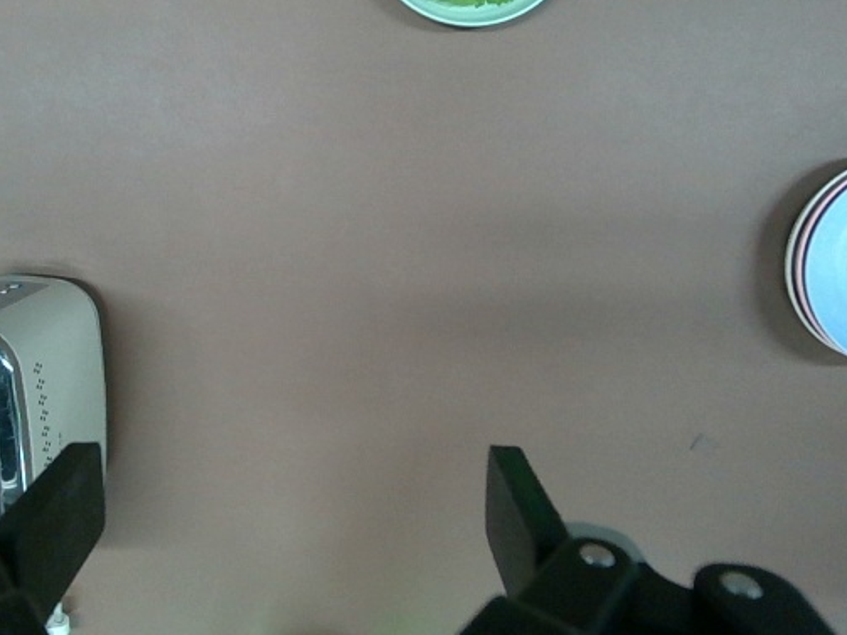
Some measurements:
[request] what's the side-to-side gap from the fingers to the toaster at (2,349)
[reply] It's 23.5 cm to the left.
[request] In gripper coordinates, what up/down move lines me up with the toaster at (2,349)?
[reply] Go 4.7 cm down.
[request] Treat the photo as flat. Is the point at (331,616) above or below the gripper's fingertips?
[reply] In the photo, the point at (331,616) is below the gripper's fingertips.
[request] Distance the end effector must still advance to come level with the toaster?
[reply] Looks like 31.0 cm.
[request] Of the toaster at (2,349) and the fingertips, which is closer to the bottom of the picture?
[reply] The fingertips are nearer the bottom of the picture than the toaster at (2,349).
